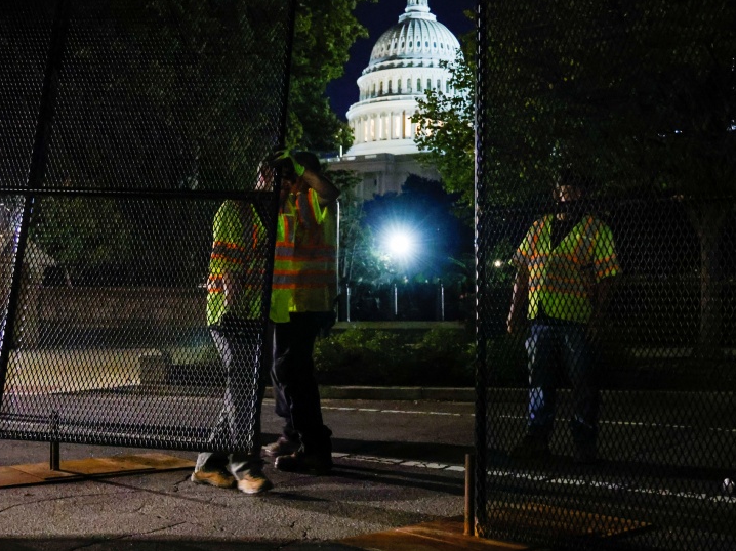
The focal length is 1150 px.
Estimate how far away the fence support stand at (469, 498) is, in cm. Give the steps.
Edge pixels: (469, 452), (469, 535)
Actual span ~ 37.3 cm
Span in the image = 535 - 452 = 83 px
Depth = focal length * actual span / span in the image = 1150 * 37.3 / 83 = 516.8 cm
